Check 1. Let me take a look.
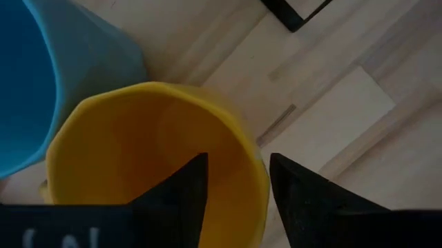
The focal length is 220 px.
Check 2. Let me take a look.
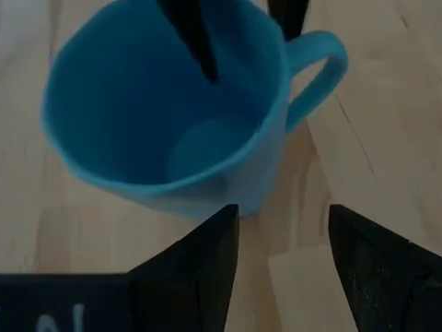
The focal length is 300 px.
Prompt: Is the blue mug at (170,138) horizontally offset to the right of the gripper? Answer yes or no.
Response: no

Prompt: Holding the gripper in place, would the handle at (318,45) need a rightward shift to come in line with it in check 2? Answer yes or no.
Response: no

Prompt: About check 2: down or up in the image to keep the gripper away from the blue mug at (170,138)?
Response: down

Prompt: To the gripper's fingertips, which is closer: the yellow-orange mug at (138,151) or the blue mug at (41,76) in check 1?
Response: yellow-orange mug

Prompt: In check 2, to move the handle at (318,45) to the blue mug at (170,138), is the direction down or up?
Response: down

